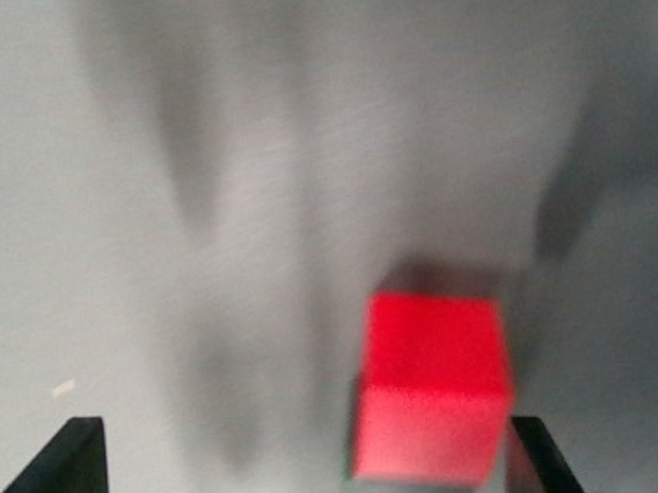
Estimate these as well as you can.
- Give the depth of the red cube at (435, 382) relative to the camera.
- 15.9 centimeters.
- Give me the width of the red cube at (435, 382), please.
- It measures about 3.5 centimeters.
